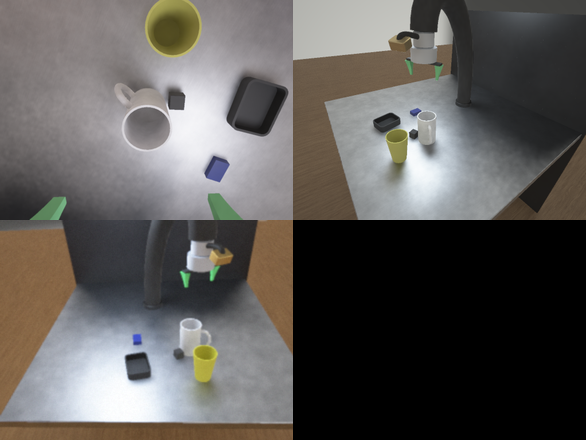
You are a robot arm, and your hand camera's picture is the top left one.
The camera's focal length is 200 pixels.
What's the sideways correction so the jaws line up with the block at (176, 100)?
right 5cm
What is the current distance between the fingertips and the tray at (256, 106)?
35cm
how far in front of the tool tip is the block at (176, 100), along the approach
24cm
